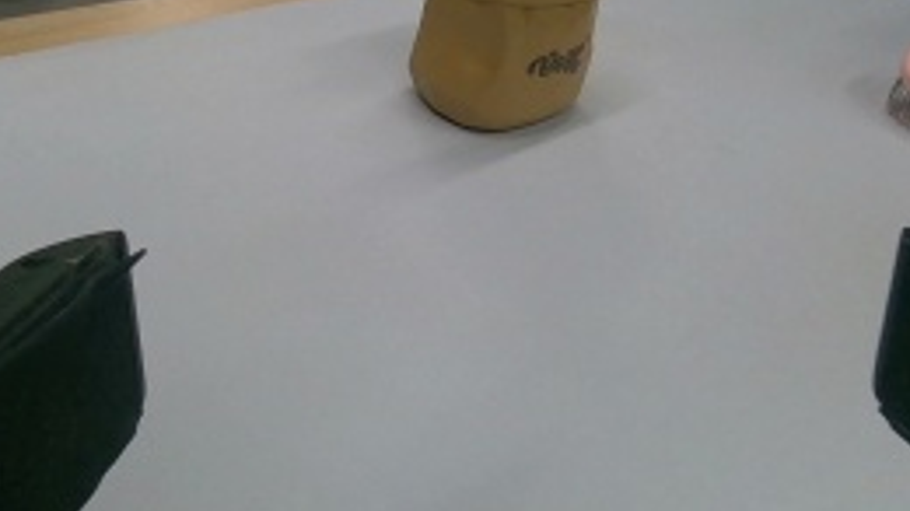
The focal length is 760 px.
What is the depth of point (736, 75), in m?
0.43
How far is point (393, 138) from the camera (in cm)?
33.3
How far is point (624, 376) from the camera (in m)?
0.23
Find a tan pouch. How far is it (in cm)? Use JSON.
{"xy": [502, 50], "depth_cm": 32.1}
